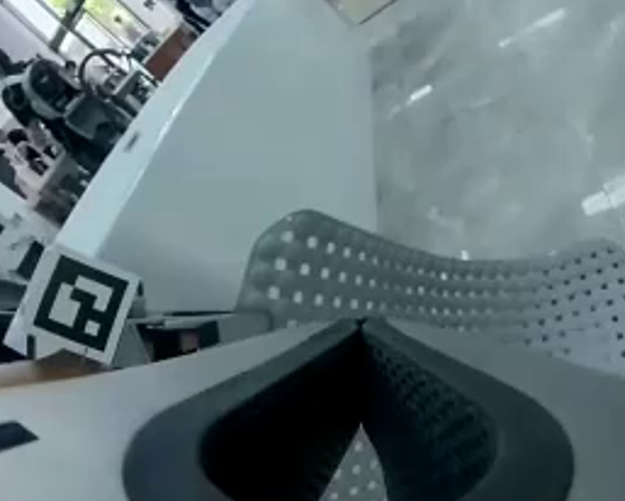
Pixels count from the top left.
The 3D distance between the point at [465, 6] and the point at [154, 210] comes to 52.0 in.
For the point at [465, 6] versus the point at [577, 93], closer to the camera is the point at [577, 93].
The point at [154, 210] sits 19.5 in from the camera.
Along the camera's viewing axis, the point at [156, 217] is 19.6 in out.
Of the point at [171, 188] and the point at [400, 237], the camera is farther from the point at [400, 237].
